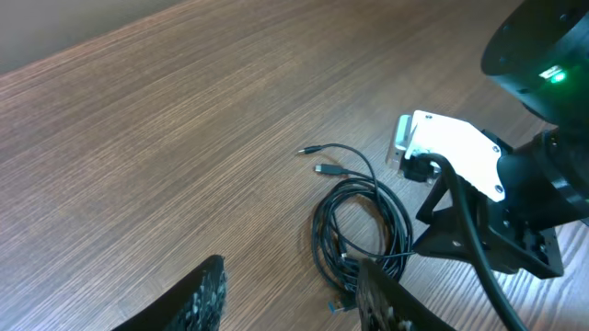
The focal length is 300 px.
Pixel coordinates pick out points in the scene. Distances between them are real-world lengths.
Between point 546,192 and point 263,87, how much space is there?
0.321 meters

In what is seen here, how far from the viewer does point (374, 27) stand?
0.502 meters

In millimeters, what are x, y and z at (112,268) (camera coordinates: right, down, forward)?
(-176, 99, 285)

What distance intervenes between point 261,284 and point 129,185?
17.6cm

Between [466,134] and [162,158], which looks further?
[162,158]

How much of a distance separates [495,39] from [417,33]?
1.341 feet

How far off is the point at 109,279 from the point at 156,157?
0.131m

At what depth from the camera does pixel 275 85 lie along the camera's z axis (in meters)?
0.410

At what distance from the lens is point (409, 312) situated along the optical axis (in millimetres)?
61

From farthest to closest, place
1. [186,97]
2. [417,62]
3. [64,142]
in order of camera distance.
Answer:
1. [417,62]
2. [186,97]
3. [64,142]

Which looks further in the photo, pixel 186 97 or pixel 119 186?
pixel 186 97

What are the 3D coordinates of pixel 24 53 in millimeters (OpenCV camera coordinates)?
(-312, -130, 341)

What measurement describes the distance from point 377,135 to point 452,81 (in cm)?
19.4

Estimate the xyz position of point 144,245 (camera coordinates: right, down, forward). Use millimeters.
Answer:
(-152, 79, 299)

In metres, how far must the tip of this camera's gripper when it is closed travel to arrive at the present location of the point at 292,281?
0.240

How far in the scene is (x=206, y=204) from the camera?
1.078 feet

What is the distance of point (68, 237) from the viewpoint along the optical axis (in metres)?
0.286

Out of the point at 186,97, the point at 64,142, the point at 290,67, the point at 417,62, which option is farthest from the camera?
the point at 417,62

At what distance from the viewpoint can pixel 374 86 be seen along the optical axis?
450 millimetres

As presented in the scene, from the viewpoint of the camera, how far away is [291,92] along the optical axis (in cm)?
41.1

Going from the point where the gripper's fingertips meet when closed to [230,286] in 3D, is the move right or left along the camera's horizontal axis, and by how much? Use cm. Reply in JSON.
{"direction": "left", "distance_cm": 6.5}

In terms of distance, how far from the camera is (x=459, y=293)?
357 mm

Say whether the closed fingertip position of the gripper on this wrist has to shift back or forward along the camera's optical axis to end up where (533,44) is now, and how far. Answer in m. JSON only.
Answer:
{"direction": "forward", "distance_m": 0.042}

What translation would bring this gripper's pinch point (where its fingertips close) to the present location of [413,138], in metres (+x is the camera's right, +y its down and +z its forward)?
(0.082, -0.053, 0.108)

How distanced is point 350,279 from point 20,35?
453 mm

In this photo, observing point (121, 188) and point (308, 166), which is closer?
point (121, 188)

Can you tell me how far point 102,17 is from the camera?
0.376m
